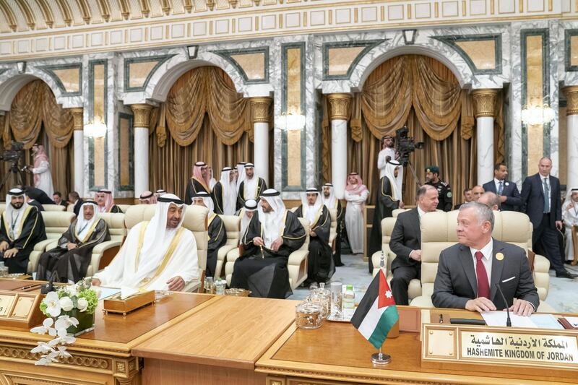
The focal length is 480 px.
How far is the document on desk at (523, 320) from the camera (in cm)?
205.5
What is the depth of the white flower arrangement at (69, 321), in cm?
193.2
